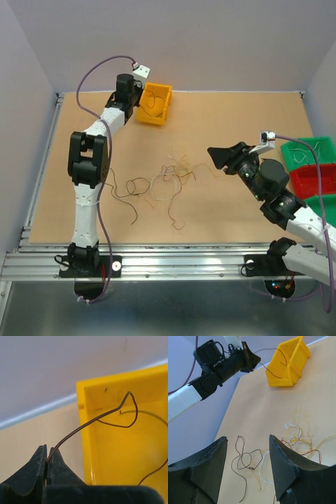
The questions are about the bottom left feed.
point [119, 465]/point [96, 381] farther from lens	Point [119, 465]
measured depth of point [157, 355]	29 cm
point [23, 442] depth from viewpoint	30 cm
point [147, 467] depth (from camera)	26 cm
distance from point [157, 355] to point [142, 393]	8 cm
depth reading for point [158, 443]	27 cm
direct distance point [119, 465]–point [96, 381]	12 cm
